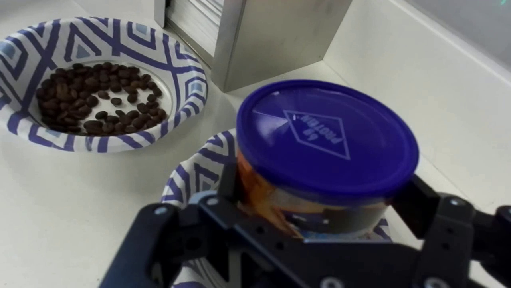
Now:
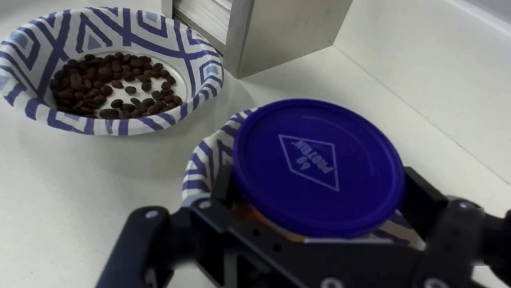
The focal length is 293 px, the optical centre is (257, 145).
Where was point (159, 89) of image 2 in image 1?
[144, 101]
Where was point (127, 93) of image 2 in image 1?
[112, 104]
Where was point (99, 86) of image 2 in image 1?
[85, 96]
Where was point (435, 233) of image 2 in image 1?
on the gripper
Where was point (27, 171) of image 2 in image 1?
[7, 182]
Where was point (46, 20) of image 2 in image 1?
[35, 29]
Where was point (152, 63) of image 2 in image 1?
[140, 74]
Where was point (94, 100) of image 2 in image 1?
[79, 111]
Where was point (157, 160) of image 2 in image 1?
[136, 174]
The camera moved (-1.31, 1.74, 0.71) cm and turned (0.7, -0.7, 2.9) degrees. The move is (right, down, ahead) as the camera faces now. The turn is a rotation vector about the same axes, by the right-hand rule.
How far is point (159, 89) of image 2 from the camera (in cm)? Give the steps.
Match in image 1: (144, 101)
Lens distortion: small
Without the rotation = (144, 101) rotated by (-0.7, 0.7, -2.9) degrees = (146, 110)
Shift in y = 110 - 89 = 21 px
Pixels from centre = 110 - 145 = -35 px
Depth = (focal length * move down - pixels from centre * move ahead) / shift = (293 * 1.74 - (-35) * 0.71) / 21 = (509.82 - (-24.85)) / 21 = 534.67 / 21 = 25.5 cm
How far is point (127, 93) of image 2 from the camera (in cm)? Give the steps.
Match in image 1: (112, 104)
Lens distortion: small
Without the rotation = (112, 104) rotated by (-0.7, 0.7, -2.9) degrees = (115, 115)
Shift in y = 115 - 93 = 22 px
Pixels from centre = 115 - 145 = -30 px
Depth = (focal length * move down - pixels from centre * move ahead) / shift = (293 * 1.74 - (-30) * 0.71) / 22 = (509.82 - (-21.3)) / 22 = 531.12 / 22 = 24.1 cm
